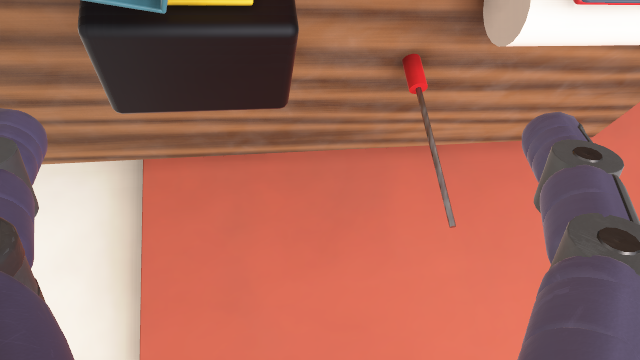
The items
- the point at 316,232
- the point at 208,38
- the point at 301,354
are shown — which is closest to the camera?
the point at 208,38

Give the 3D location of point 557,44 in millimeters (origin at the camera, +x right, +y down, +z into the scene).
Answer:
(227, -129, 460)

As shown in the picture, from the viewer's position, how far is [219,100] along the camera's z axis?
1.241ft

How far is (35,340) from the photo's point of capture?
0.221 ft

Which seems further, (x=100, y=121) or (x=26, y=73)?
(x=100, y=121)

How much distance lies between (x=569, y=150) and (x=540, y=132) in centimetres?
1.6

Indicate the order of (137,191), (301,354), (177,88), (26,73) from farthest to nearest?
1. (137,191)
2. (301,354)
3. (26,73)
4. (177,88)

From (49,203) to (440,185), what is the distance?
2.295ft

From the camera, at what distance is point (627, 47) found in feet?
2.020

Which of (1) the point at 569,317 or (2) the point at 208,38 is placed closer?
(1) the point at 569,317

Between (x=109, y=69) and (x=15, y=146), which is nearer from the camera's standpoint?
(x=15, y=146)

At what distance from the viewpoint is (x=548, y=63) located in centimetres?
62.6

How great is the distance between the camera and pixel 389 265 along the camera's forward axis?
77.4 centimetres

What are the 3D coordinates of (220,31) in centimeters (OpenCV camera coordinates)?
(-6.4, -9.6, 31.1)

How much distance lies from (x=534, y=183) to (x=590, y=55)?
30.8cm

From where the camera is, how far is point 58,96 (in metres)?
0.557

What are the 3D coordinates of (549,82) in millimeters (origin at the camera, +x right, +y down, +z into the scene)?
(319, -135, 670)

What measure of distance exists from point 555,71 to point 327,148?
13.40 inches

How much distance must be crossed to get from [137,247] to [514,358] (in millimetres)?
647

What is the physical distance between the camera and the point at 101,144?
66.7cm

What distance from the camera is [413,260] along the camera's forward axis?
783 millimetres

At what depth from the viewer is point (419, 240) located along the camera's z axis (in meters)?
0.799

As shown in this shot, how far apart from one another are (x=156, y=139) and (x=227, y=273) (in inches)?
8.85
